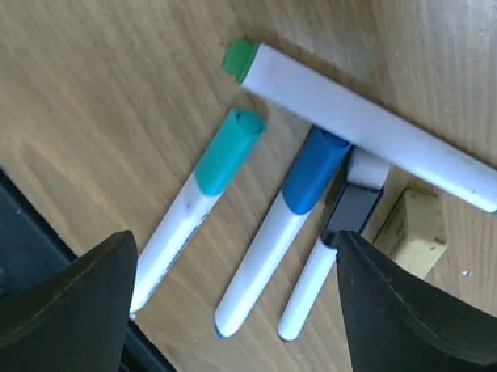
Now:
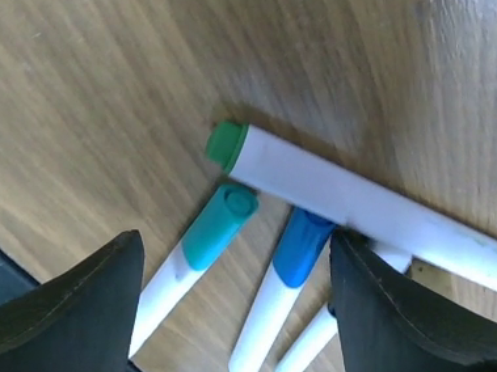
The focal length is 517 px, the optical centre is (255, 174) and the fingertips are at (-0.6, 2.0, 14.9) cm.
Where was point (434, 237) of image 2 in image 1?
[424, 153]
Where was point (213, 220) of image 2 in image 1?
[224, 144]
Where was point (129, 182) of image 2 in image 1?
[148, 110]
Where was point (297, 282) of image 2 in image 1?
[302, 209]
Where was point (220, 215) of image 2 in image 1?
[232, 136]
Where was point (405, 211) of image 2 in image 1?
[398, 126]
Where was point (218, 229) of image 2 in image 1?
[230, 151]
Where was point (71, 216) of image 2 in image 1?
[92, 152]
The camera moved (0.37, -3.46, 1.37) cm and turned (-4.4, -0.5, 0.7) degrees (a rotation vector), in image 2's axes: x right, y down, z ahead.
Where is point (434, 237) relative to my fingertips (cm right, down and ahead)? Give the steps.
Same point in image 1: (424, 153)
Lens distortion: small
Without the rotation = (424, 153) rotated by (4.4, 0.5, -0.7) degrees = (430, 111)
Disparity in y = 111 - 237 = -126 px
Pixels from centre = 111 - 174 = -63 px
Depth = (focal length * move down - pixels from centre * move ahead) / disparity = (517 * (-3.46) - (-63) * 1.37) / (-126) = (-1788.82 - (-86.31)) / (-126) = -1702.51 / (-126) = 13.5 cm
Right of the camera = (x - centre x) * depth / focal length = (434 - 255) * 13.5 / 517 = 4.7 cm
Down from the camera = (y - centre y) * depth / focal length = (237 - 174) * 13.5 / 517 = 1.6 cm
Offset = (right, down, depth) - fingertips = (4.7, 1.6, 13.5) - (-0.6, 2.0, 14.9) = (5.3, -0.4, -1.4) cm
Between the fingers? no
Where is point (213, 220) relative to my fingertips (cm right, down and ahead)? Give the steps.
Same point in image 1: (224, 144)
Lens distortion: small
Without the rotation = (224, 144) rotated by (4.4, 0.5, -0.7) degrees = (228, 104)
Disparity in y = 104 - 220 = -116 px
Pixels from centre = 104 - 174 = -70 px
Depth = (focal length * move down - pixels from centre * move ahead) / disparity = (517 * (-3.46) - (-70) * 1.37) / (-116) = (-1788.82 - (-95.9)) / (-116) = -1692.92 / (-116) = 14.6 cm
Right of the camera = (x - centre x) * depth / focal length = (213 - 255) * 14.6 / 517 = -1.2 cm
Down from the camera = (y - centre y) * depth / focal length = (220 - 174) * 14.6 / 517 = 1.3 cm
Offset = (right, down, depth) - fingertips = (-1.2, 1.3, 14.6) - (-0.6, 2.0, 14.9) = (-0.6, -0.7, -0.3) cm
Between the fingers? yes
